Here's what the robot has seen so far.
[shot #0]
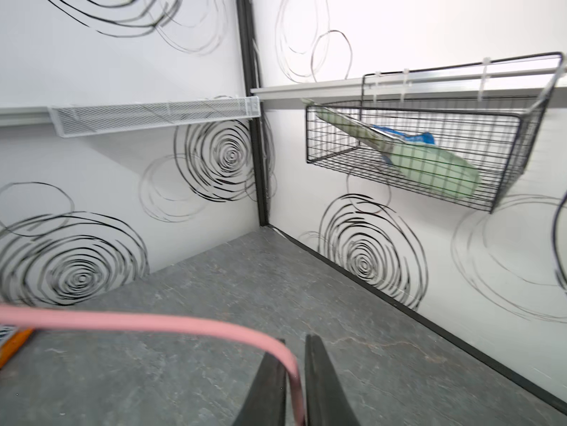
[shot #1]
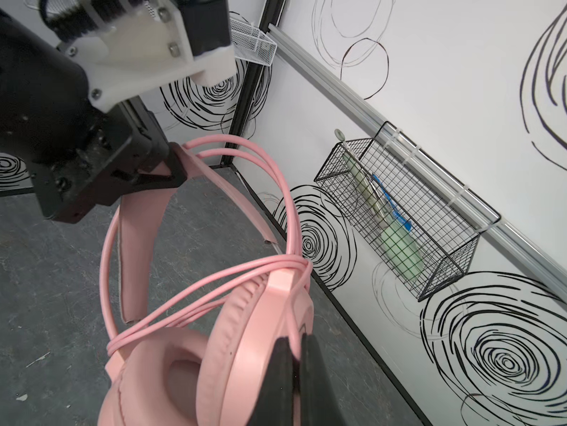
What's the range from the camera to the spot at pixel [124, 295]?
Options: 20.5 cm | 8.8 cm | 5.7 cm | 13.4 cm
20.5 cm
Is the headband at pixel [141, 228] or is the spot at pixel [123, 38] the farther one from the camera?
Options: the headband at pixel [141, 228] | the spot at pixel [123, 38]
the headband at pixel [141, 228]
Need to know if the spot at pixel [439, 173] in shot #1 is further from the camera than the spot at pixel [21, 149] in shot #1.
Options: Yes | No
Yes
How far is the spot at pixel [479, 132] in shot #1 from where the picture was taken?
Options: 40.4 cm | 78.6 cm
40.4 cm
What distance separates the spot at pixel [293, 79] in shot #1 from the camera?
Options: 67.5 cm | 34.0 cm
67.5 cm
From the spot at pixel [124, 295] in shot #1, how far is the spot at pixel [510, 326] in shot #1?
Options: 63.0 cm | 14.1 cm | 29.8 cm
63.0 cm
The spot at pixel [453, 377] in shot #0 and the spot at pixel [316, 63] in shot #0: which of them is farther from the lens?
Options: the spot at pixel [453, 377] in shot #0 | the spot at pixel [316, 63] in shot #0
the spot at pixel [316, 63] in shot #0
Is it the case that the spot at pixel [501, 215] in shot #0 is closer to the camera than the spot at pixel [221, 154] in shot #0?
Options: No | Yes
Yes
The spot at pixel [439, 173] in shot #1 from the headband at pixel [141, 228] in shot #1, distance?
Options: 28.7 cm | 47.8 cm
47.8 cm
